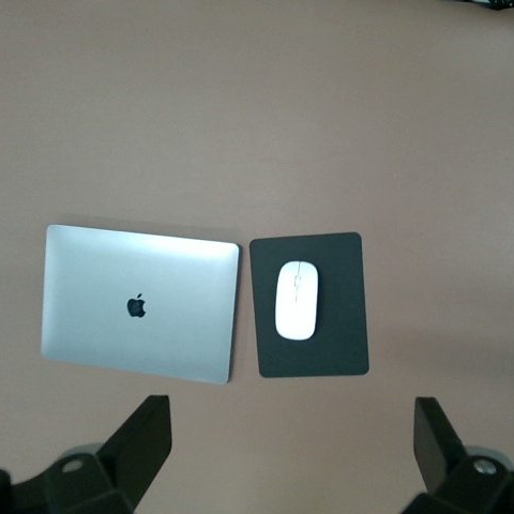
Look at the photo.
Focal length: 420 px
<question>In the real world, how long is the white oval mouse near 296,301, in centimeters? Leave out the unit.</question>
<answer>11.3</answer>
<question>The white oval mouse near 296,301 width, in centimeters? Leave out the unit.</question>
<answer>5.9</answer>
<question>What's the z-distance of the white oval mouse near 296,301 from the camera, in centimeters? Leave out the unit.</question>
<answer>59.0</answer>
